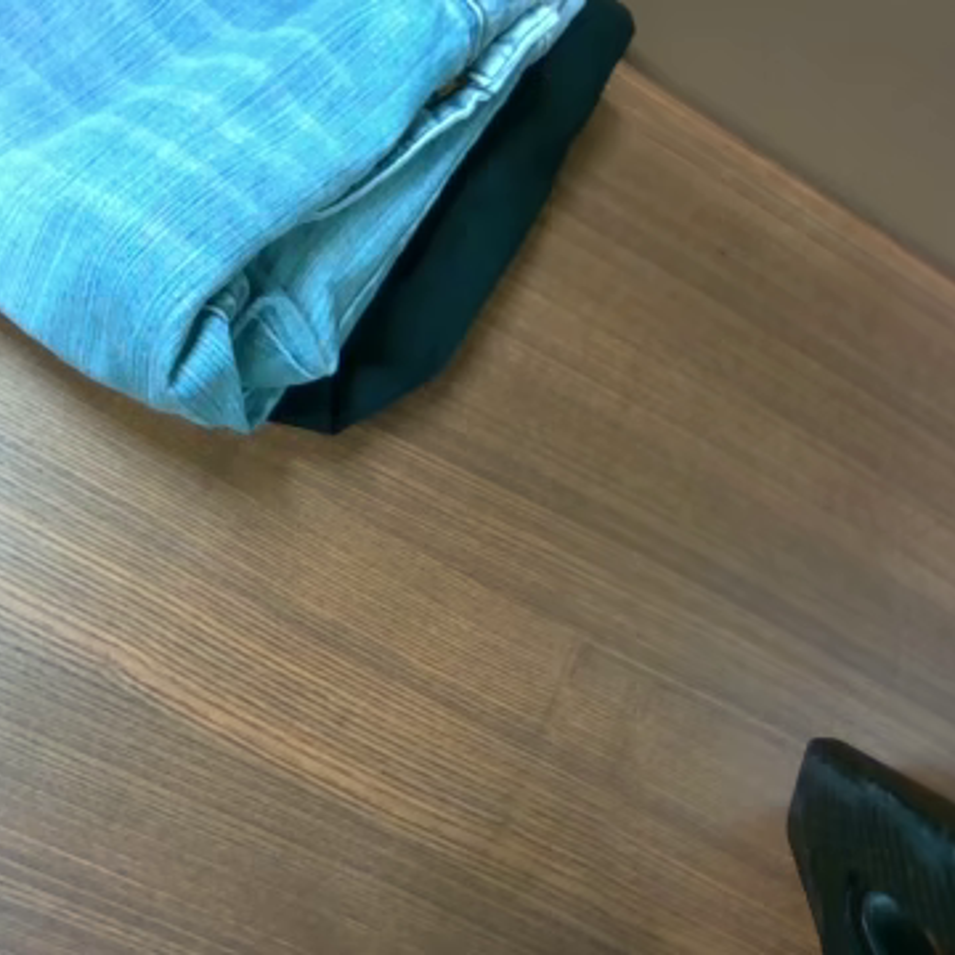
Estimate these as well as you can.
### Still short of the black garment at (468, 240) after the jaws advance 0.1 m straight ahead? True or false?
True.

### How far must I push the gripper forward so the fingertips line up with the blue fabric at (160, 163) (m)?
0.202 m.

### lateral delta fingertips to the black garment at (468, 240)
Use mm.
Right by 34 mm.

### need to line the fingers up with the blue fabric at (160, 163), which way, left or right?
Left.

